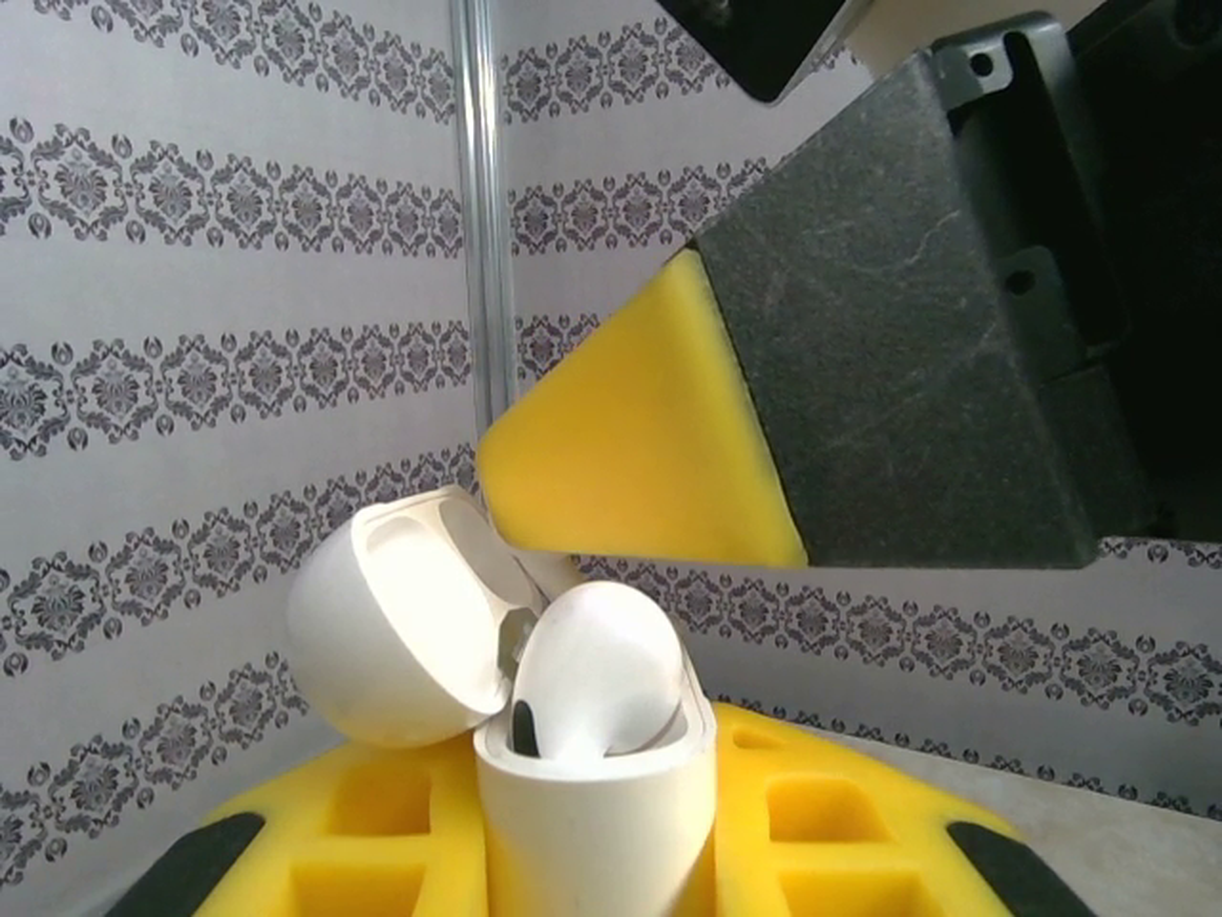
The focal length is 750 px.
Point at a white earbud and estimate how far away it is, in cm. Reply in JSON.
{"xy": [600, 673], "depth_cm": 7.9}
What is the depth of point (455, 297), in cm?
80.4
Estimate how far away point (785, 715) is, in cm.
76.4
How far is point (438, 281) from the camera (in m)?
0.778
